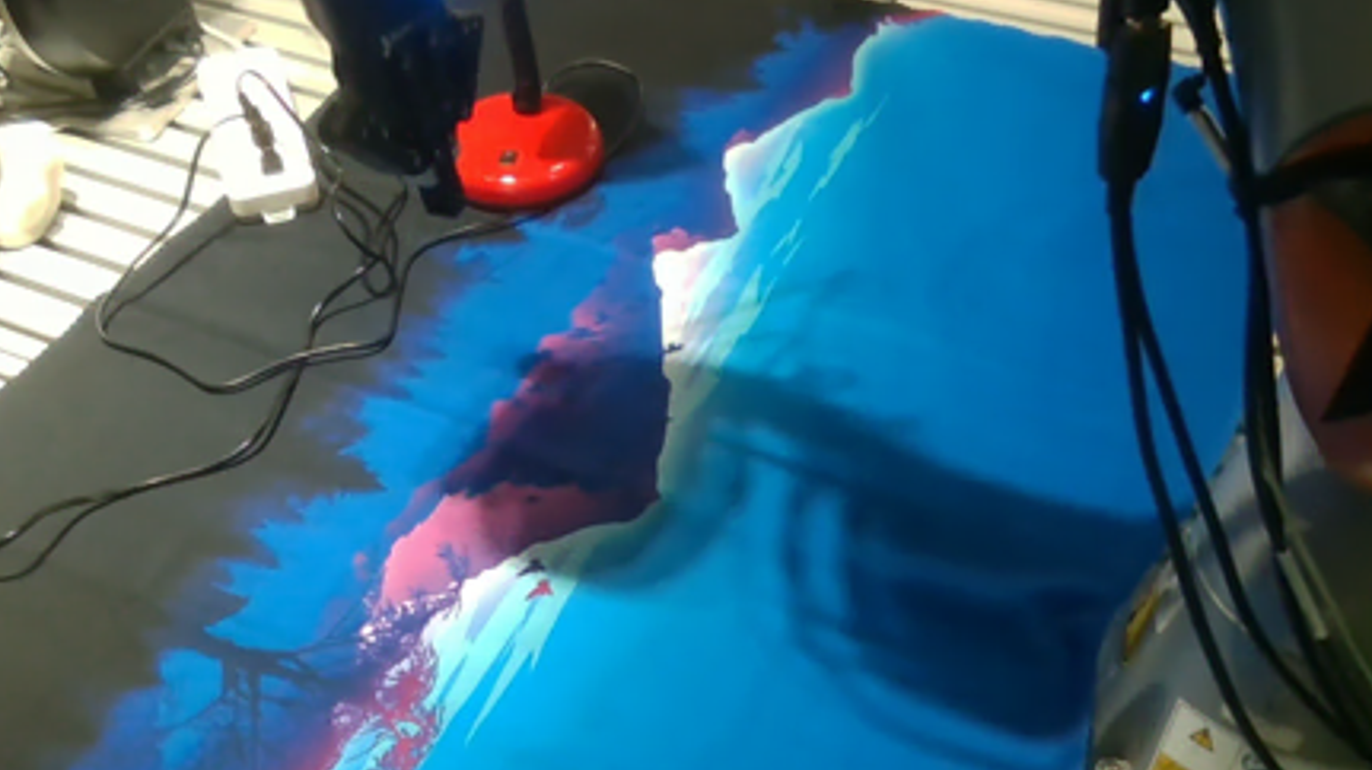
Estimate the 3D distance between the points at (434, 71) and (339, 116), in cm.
6.5
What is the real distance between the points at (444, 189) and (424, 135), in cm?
3.6
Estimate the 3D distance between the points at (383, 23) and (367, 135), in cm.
5.7
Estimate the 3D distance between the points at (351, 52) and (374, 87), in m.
0.021
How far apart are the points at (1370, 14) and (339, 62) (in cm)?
48.1
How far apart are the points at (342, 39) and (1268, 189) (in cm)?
44.6
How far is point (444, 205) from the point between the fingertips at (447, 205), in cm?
1.6
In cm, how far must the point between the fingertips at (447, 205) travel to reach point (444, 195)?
2.1
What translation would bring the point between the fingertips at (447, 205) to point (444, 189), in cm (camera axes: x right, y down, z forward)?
0.1, -0.4, -2.5
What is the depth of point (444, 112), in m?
0.801
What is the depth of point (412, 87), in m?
0.765
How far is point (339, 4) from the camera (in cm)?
71.9
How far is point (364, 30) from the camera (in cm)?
72.7
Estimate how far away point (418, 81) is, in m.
0.769
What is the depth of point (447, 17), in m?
0.787
